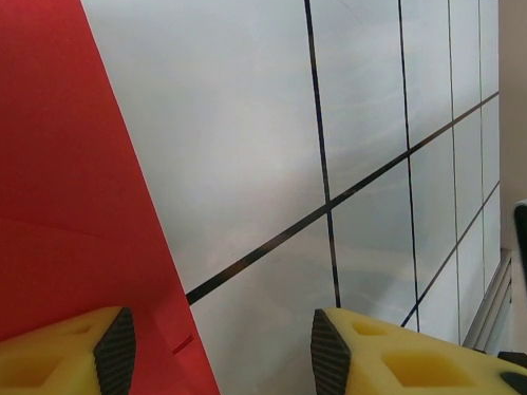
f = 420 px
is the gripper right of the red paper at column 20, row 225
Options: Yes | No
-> Yes
